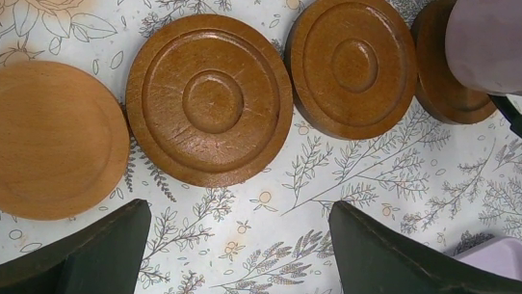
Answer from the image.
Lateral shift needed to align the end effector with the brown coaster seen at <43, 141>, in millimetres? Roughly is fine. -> left 111
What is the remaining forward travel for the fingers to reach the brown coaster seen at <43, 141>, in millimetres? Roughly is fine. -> 62
